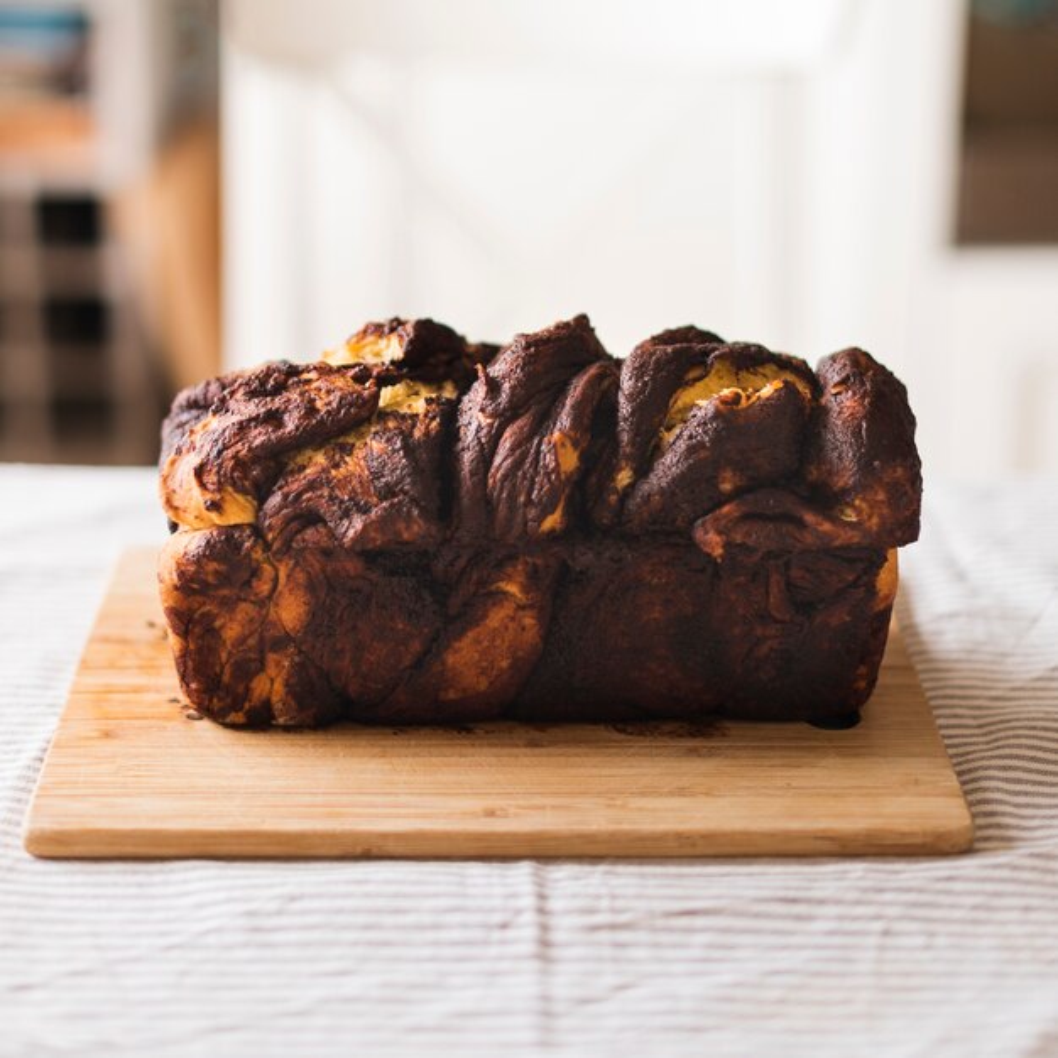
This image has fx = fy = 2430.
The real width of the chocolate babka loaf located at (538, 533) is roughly 0.12 m.
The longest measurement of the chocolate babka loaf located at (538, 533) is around 0.25 m.
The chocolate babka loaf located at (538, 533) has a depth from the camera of 0.78 m.
